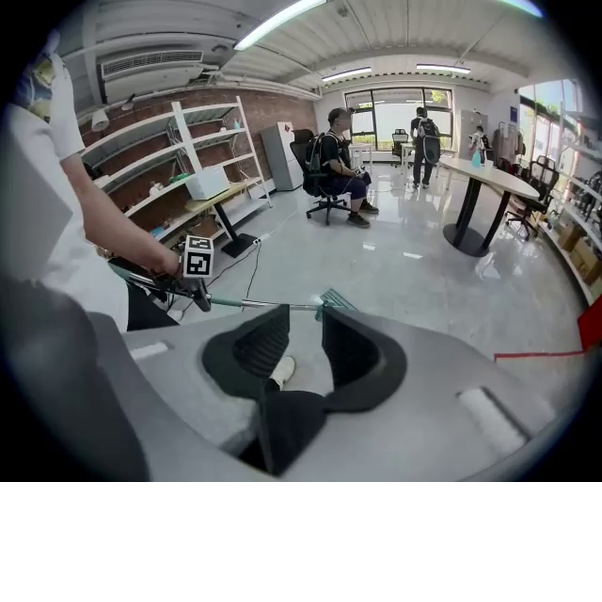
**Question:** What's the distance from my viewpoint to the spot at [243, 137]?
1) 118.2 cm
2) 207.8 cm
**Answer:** 2

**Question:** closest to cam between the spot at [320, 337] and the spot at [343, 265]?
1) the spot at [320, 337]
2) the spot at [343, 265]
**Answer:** 1

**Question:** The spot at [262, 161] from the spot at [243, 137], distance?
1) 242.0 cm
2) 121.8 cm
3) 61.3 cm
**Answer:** 3

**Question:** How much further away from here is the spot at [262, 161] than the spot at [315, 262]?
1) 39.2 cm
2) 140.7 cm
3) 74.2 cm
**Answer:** 2

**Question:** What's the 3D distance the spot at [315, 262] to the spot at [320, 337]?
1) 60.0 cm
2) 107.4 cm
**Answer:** 1

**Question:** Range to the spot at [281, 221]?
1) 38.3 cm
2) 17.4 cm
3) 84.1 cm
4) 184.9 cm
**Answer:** 4

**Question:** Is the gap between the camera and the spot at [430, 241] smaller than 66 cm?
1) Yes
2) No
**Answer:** 2

